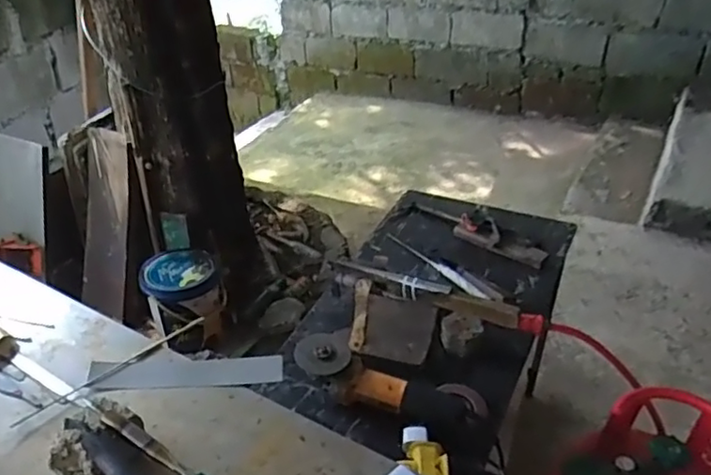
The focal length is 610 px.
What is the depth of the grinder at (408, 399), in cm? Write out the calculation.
Edge pixels: (294, 347), (493, 436)
True size ≈ 36.4 cm
Apparent size = √((493 − 294)² + (436 − 347)²) = 218 px
Distance = focal length × true size / apparent size = 610 × 36.4 / 218 = 101.9 cm
